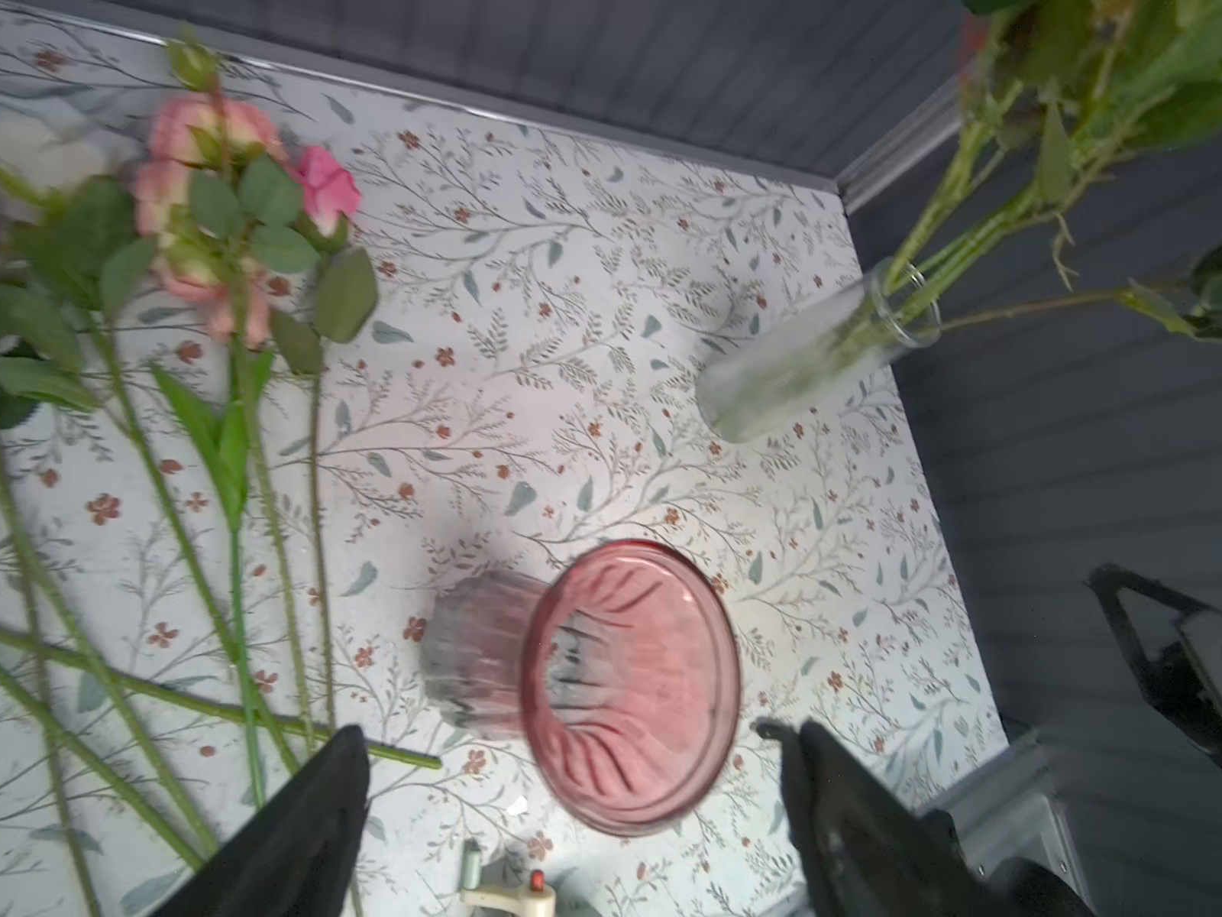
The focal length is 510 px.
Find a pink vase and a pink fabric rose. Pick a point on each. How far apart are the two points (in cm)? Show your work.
Pink vase: at (619, 717), depth ≈ 23.1 cm
Pink fabric rose: at (334, 196), depth ≈ 37.0 cm
Offset in the image plane ≈ 34.5 cm
Depth offset = 37.0 - 23.1 = 13.9 cm
Straight-line distance = sqrt(offset in the image plane^2 + depth offset^2) = sqrt(34.5^2 + 13.9^2) = 37.2 cm
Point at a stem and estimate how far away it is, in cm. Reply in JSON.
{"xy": [105, 335], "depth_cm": 32.4}
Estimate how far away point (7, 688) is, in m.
0.267
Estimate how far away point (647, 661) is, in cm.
23.6
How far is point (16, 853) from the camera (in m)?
0.260
